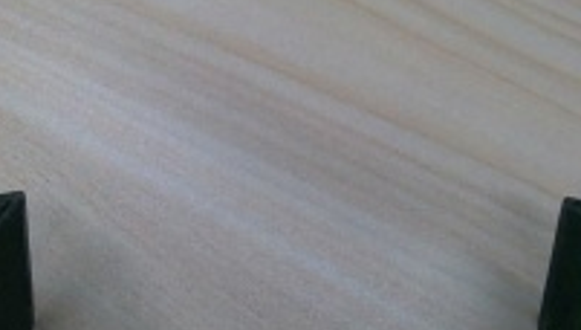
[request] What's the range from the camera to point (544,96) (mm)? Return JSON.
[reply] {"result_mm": 131}
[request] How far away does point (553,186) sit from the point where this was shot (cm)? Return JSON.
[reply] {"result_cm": 12.1}
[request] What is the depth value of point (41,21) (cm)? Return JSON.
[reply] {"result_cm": 12.9}
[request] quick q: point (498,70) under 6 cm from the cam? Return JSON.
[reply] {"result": false}
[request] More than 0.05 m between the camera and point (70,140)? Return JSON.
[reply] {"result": true}
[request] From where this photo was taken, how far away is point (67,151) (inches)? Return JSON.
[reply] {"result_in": 4.5}
